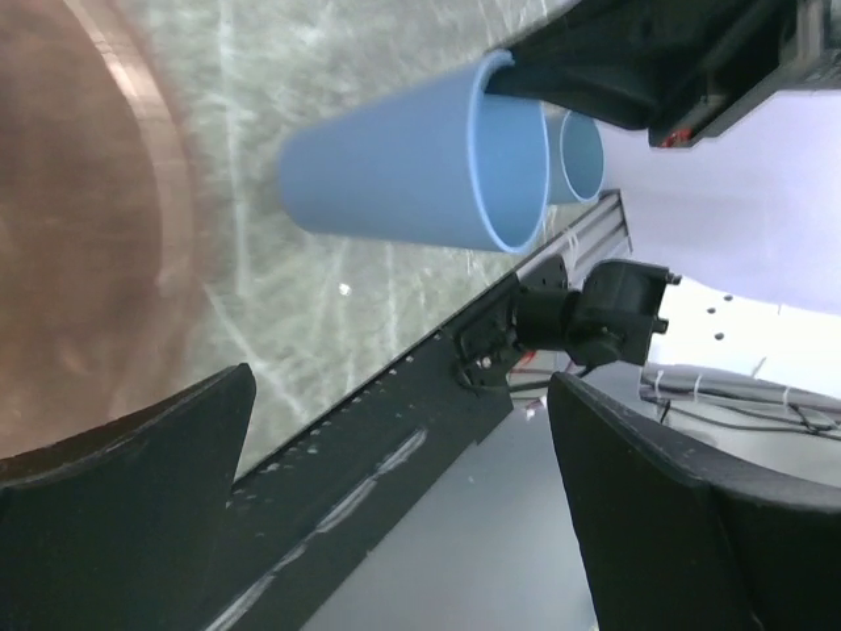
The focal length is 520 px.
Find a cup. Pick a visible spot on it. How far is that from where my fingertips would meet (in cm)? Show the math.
Where the fingertips would meet: pixel (398, 380), depth ≈ 14.9 cm
Cup: pixel (394, 171), depth ≈ 22.6 cm
Forward = object depth - fingertip depth = 22.6 - 14.9 = 7.7 cm
Right of the fingertips ≈ -0.5 cm
Down from the fingertips ≈ -8.2 cm
Distance = sqrt(forward^2 + right^2 + down^2) = sqrt(7.7^2 + (-0.5)^2 + (-8.2)^2) = 11.3 cm
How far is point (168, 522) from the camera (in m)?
0.10
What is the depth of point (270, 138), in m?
0.34
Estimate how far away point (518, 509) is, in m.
0.55
